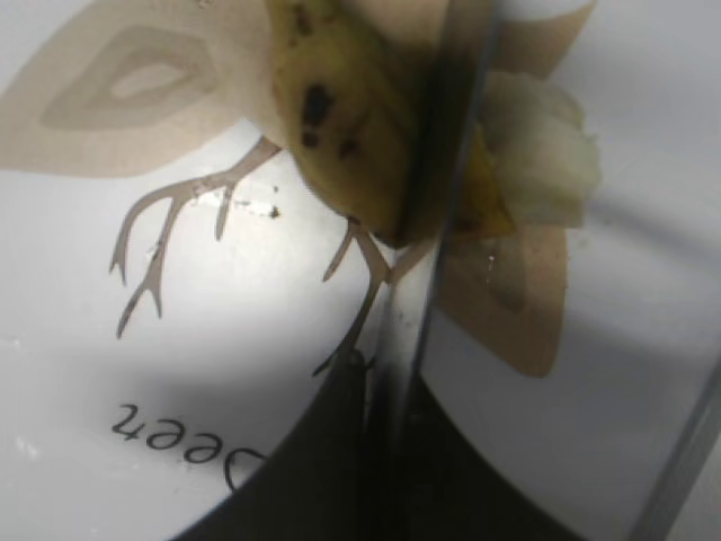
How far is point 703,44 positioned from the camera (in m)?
0.111

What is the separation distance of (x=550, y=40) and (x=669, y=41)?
0.025 meters

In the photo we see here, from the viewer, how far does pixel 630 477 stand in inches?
5.11

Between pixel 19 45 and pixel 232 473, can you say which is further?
pixel 232 473

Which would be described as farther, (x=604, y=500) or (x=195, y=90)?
(x=604, y=500)

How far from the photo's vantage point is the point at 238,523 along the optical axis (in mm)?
63

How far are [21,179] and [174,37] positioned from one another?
0.131 ft

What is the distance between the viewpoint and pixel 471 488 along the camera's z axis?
2.83 inches

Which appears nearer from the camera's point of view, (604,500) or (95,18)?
(95,18)

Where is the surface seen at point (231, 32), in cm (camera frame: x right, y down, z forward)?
(-2.4, -4.0, 10.1)

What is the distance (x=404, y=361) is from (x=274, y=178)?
0.145ft

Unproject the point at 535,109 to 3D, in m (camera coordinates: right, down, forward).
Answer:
(0.033, -0.028, 0.109)

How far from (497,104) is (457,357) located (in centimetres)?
5.3

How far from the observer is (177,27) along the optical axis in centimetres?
10.1

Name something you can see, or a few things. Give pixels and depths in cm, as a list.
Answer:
- white cutting board [68,371]: 11.5 cm

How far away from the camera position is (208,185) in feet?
0.356

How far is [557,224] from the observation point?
0.377 ft

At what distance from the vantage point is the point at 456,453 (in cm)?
8.1
